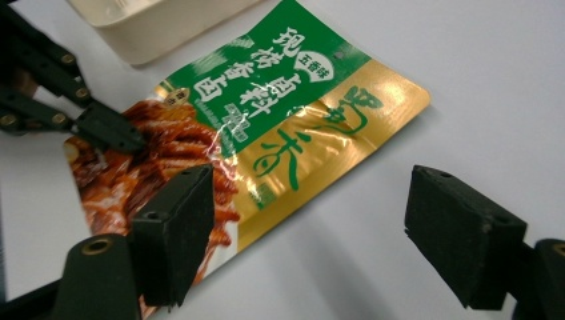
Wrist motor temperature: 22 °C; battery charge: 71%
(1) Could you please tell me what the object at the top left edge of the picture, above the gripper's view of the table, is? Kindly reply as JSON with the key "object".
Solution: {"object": "cream-coloured container, only partly in view"}
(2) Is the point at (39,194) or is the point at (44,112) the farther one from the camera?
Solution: point at (39,194)
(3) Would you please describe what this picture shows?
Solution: A green and gold food packet with Chinese writing and a picture of reddish-brown food lies on a pale surface, with black gripper parts around it and part of a cream container at the top.
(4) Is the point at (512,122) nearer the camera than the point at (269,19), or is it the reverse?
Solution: point at (512,122)
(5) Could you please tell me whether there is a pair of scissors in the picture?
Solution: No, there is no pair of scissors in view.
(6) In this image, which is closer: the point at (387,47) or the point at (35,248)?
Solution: point at (35,248)
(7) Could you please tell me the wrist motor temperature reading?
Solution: It is 22 °C.
